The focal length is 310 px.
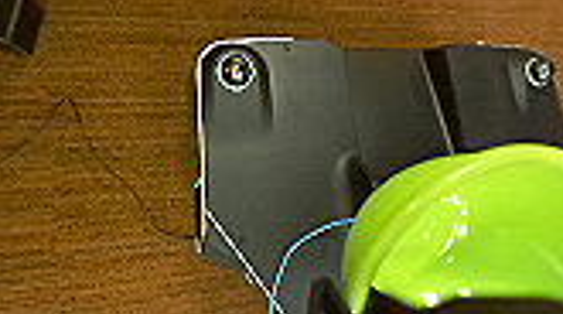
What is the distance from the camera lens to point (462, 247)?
13.8 centimetres

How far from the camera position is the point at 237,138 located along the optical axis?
431 millimetres

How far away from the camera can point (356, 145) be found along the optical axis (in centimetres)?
46.2

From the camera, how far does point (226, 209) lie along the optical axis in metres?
0.407

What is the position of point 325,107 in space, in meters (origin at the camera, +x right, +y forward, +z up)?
(0.067, 0.467, 0.075)

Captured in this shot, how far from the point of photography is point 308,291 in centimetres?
39.6

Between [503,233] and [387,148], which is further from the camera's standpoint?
[387,148]

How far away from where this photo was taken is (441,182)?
107mm

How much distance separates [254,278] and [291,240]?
67 millimetres

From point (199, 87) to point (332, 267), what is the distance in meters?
0.307

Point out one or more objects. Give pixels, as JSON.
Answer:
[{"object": "green bowl", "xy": [475, 226]}]

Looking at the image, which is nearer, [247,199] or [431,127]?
[247,199]

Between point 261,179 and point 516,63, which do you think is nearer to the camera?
point 261,179

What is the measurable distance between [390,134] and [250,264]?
12.01 inches

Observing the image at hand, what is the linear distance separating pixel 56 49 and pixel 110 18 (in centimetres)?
13.5

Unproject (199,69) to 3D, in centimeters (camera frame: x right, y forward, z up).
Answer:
(-11.6, 43.9, 12.3)

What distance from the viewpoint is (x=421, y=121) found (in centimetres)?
53.3

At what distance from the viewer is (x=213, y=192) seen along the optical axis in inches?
16.08
